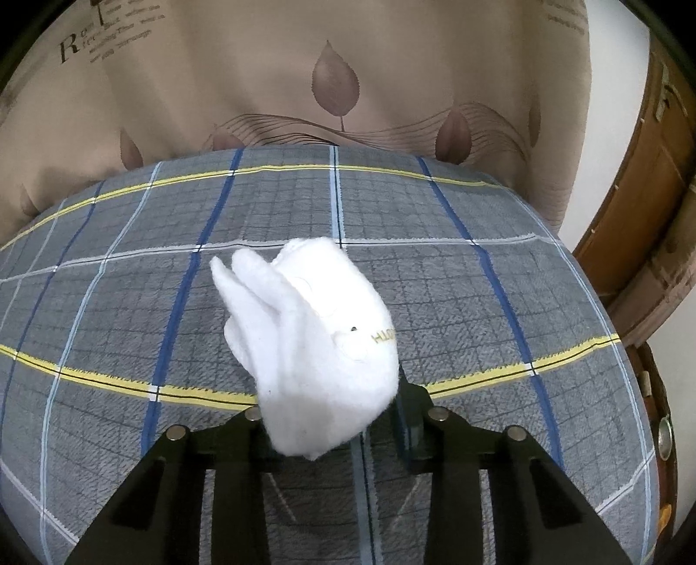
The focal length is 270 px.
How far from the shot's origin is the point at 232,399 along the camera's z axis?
0.109 meters

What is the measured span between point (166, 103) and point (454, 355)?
0.354 meters

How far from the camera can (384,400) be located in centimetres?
7.6

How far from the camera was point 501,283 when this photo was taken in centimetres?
16.2

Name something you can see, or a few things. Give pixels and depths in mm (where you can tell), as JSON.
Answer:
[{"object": "curtain", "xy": [305, 78], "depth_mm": 212}, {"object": "wooden door", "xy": [644, 209]}, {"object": "white plush toy", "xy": [313, 339], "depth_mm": 74}]

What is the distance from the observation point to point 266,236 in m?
0.183

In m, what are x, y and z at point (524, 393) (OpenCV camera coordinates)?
(0.095, 0.053, 0.113)

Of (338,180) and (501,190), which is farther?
(501,190)

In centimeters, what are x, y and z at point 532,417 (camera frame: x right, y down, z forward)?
(9.7, 6.4, 10.3)

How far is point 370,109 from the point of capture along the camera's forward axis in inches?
9.76

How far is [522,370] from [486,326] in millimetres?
34

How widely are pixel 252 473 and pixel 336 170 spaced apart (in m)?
0.253

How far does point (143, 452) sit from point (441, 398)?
0.148 metres

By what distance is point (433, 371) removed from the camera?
123 millimetres

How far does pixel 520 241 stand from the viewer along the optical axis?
0.629 feet

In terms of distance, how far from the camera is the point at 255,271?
0.284ft

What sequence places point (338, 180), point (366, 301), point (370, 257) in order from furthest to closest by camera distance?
point (338, 180) > point (370, 257) > point (366, 301)

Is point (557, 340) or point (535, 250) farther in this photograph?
point (535, 250)
